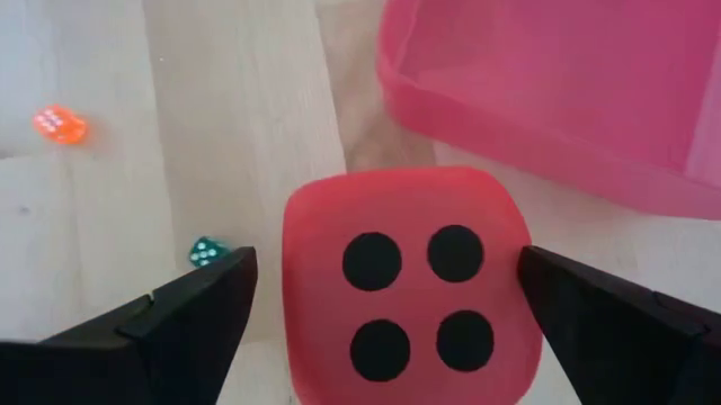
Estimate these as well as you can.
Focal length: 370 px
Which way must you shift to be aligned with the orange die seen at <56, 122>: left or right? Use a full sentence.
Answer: The orange die seen at <56, 122> lies to the gripper's left.
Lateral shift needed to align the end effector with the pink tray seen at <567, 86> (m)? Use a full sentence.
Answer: For the fingers to line up with the pink tray seen at <567, 86>, the hand should shift 0.101 m to the right.
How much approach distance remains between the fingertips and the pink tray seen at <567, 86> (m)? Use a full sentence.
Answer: The pink tray seen at <567, 86> lies ahead of the gripper tips, along the gripper axis, by 0.109 m.
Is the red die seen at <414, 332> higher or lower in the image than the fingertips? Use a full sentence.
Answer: In the image, the red die seen at <414, 332> appears lower than the fingertips.
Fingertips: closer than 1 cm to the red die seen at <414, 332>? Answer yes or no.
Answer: no
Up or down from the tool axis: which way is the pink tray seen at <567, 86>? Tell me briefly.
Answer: It's up in the gripper's frame.
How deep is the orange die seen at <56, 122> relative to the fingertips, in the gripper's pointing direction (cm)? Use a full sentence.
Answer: The fingertips would come level with the orange die seen at <56, 122> after a forward move of 8.3 cm.
